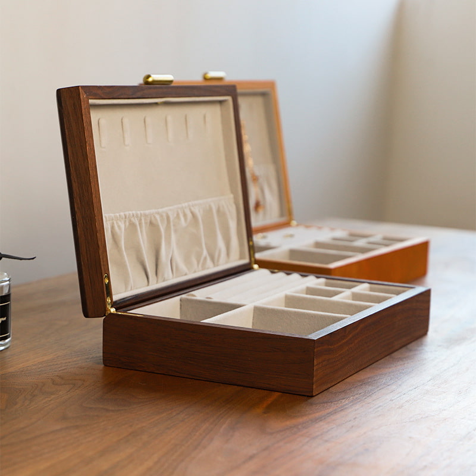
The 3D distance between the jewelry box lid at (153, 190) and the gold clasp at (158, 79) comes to 0.09 metres.
